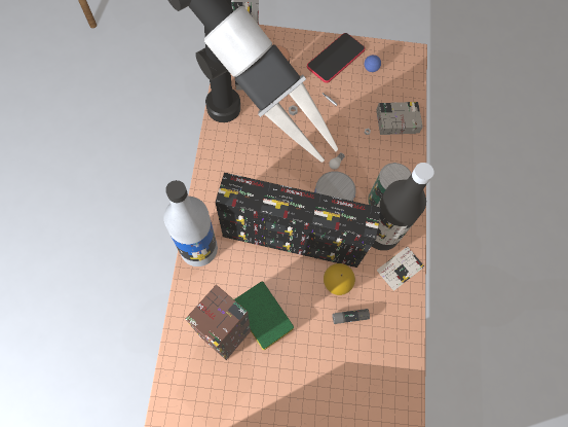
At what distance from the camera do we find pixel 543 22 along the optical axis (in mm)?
2140

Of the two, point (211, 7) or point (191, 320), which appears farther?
point (191, 320)

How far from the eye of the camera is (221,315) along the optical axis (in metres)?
0.79

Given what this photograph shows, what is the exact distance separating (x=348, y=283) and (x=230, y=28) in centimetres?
51.9

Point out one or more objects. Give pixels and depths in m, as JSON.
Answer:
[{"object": "sponge", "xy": [264, 315], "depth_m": 0.976}, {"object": "box", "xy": [296, 220], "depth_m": 0.876}, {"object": "bottle", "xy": [189, 225], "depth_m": 0.844}]

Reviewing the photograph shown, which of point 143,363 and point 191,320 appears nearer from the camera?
point 191,320

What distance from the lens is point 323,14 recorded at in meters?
2.10

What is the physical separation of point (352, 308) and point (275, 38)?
26.46 inches

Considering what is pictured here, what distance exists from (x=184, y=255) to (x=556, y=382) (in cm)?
131.2

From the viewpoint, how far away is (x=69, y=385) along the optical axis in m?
1.56

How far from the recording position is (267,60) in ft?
2.40

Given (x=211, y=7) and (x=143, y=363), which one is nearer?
(x=211, y=7)

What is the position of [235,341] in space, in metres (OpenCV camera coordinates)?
(-0.085, 0.224, 0.902)

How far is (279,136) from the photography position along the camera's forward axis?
3.772 ft

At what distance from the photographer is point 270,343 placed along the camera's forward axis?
3.144ft

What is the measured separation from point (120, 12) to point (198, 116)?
58.3 centimetres

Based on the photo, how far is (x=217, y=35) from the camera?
2.292 ft

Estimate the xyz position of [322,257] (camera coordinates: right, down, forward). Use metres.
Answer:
(0.077, 0.089, 1.037)
